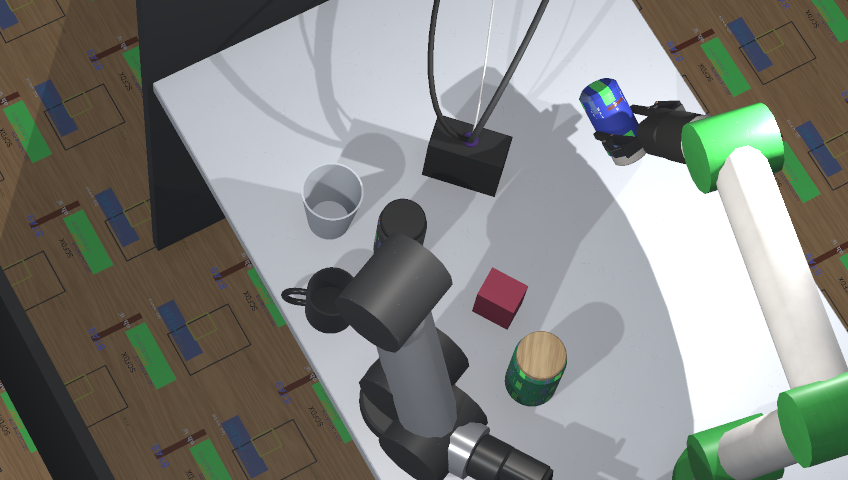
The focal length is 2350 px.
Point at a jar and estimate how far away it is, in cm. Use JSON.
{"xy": [536, 368], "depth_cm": 336.6}
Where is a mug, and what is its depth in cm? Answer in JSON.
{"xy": [322, 299], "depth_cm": 351.5}
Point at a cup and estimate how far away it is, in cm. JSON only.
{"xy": [331, 199], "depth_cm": 356.8}
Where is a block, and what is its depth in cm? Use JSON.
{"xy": [499, 298], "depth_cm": 346.1}
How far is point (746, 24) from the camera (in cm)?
455.8
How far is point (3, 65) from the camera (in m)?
4.399
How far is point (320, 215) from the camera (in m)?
3.563
